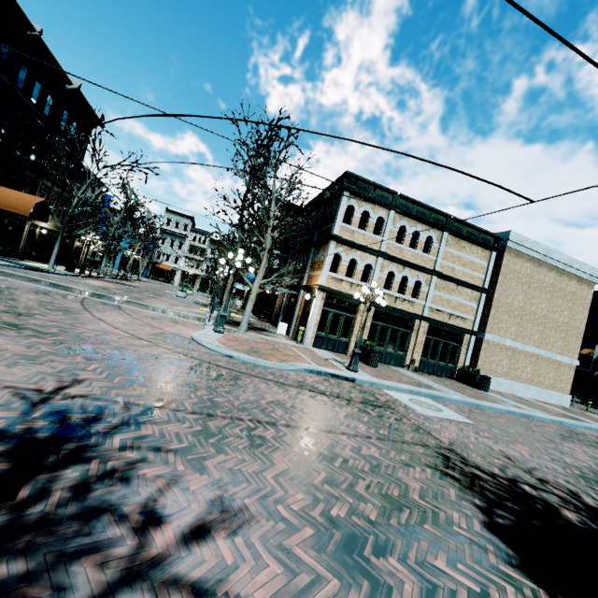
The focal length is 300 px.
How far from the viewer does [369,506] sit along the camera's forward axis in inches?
136

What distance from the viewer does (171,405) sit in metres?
4.79

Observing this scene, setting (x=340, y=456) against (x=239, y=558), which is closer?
(x=239, y=558)

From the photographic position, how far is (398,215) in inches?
688

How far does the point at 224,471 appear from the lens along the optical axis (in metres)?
3.42

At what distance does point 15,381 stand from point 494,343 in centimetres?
2337

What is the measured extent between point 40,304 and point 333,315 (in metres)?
12.5

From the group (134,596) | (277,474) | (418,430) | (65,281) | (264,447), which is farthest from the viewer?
(65,281)

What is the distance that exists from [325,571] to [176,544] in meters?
1.21

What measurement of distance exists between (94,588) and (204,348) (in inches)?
311

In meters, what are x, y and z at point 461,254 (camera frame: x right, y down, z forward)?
(10.23, -2.80, 18.88)

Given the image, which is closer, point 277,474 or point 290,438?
point 277,474

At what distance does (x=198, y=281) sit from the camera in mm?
60312

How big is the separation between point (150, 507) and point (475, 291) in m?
21.1

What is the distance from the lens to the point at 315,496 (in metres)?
3.39

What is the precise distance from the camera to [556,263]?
21172 mm

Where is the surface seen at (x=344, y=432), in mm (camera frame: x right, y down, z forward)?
(844, 2479, 5566)

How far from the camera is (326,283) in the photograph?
53.8 feet

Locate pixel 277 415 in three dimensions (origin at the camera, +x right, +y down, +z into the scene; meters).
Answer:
(-0.41, 2.15, 5.53)

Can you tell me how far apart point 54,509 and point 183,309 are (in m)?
18.0

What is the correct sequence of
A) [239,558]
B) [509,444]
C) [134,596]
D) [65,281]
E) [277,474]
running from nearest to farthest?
[134,596] < [239,558] < [277,474] < [509,444] < [65,281]

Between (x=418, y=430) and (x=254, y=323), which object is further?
(x=254, y=323)

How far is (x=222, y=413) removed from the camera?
4.99 metres
